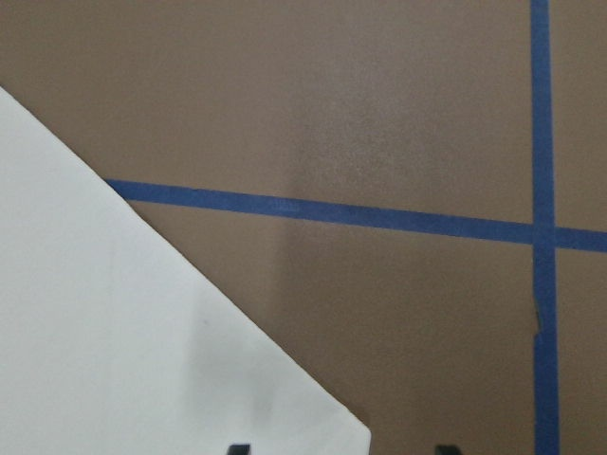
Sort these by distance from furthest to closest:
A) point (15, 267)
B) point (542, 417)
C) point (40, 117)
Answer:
1. point (40, 117)
2. point (15, 267)
3. point (542, 417)

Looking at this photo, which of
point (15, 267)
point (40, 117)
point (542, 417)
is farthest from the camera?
point (40, 117)

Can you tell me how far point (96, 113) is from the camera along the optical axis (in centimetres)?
23.6

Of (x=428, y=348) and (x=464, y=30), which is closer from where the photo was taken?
(x=428, y=348)

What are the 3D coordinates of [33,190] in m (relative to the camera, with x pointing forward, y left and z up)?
(0.223, 0.138, 0.018)

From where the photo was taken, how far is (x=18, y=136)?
0.233m

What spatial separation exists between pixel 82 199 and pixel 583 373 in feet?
0.803

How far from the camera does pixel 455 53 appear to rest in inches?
9.20

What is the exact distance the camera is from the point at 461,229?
0.675 ft

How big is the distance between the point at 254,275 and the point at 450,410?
0.102m

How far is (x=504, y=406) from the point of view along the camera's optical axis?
0.599ft

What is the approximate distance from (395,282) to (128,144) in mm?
153

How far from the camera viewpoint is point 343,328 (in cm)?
19.6

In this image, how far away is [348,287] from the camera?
201 millimetres

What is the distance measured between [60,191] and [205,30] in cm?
11.8

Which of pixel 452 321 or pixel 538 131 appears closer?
pixel 452 321

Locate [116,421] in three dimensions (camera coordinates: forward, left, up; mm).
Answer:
(189, 81, -84)

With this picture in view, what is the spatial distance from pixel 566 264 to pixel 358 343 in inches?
3.97

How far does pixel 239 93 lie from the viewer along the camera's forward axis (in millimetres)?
234

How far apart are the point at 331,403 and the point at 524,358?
0.278ft

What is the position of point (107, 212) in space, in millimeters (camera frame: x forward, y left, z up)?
(217, 98, 7)

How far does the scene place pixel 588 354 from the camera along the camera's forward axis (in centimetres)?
18.7

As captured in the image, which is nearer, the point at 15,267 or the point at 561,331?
the point at 561,331
